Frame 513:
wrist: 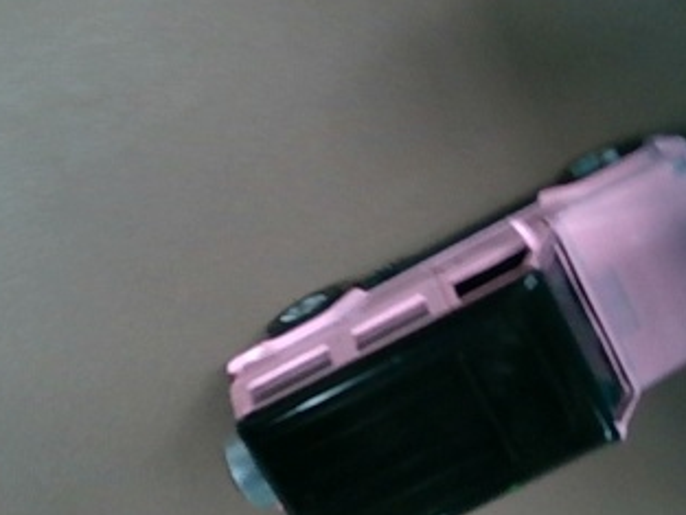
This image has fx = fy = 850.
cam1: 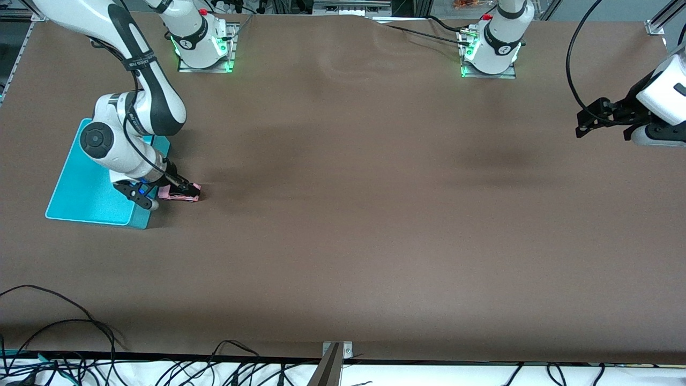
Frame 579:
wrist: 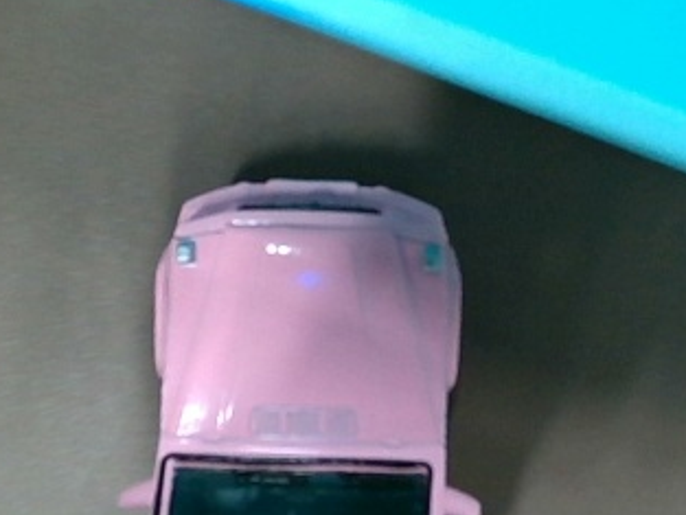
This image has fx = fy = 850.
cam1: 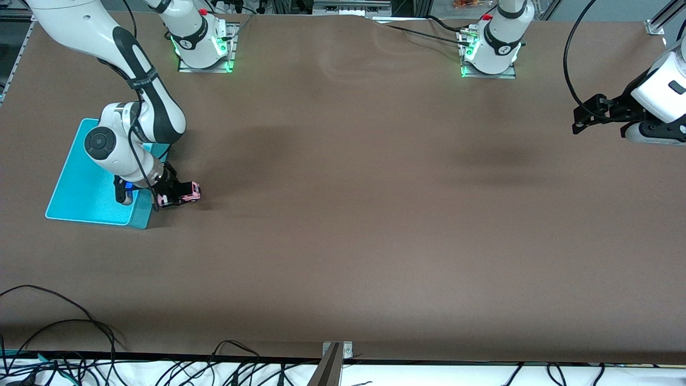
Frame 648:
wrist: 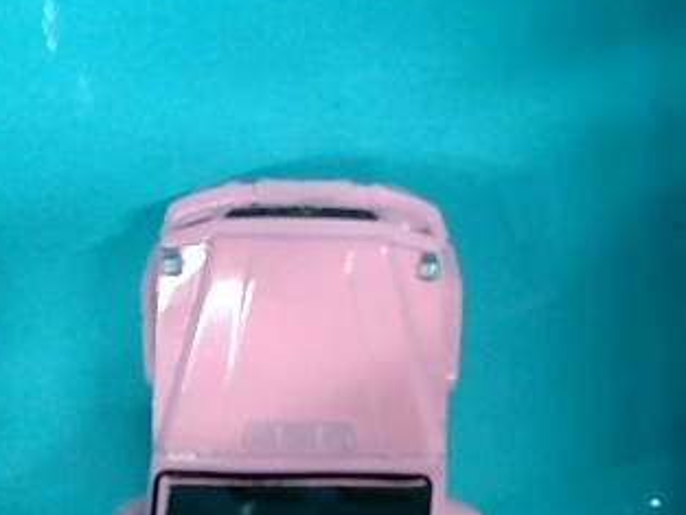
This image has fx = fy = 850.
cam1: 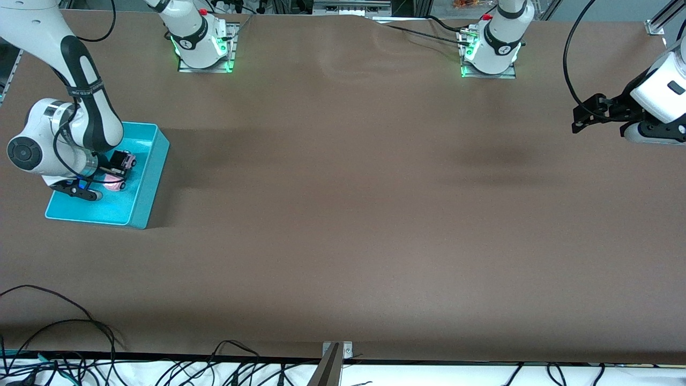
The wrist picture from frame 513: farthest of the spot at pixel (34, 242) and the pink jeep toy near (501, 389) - the spot at pixel (34, 242)
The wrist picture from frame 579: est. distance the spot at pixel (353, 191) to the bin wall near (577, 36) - 0.05 metres
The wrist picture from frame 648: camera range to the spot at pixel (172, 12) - 0.14 metres
